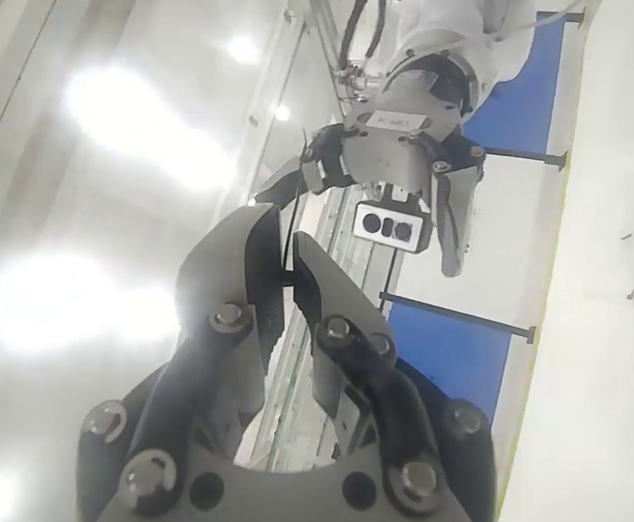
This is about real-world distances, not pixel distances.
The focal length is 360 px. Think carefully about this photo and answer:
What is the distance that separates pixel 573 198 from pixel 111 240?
408.8 centimetres

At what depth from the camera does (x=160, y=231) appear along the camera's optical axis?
4.130m

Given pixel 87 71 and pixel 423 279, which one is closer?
pixel 423 279

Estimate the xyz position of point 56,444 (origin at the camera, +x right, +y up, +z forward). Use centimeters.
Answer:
(-256.6, -182.3, 337.1)

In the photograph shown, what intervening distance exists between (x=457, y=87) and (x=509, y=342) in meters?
3.177

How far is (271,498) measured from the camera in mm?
59

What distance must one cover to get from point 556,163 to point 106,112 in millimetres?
4358

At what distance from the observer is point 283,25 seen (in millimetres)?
4960

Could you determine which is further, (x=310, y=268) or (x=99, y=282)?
(x=99, y=282)

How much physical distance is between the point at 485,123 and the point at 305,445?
508.2 cm

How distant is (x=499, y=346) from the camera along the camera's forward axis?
298.0cm

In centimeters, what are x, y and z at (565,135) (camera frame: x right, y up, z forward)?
(210.5, 106.4, 306.2)

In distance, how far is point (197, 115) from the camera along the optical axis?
435.5 centimetres

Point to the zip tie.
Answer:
(292, 213)

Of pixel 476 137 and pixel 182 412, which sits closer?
pixel 182 412

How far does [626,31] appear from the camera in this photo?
1.620 feet

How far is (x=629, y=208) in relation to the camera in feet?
1.365

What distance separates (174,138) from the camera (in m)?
4.158
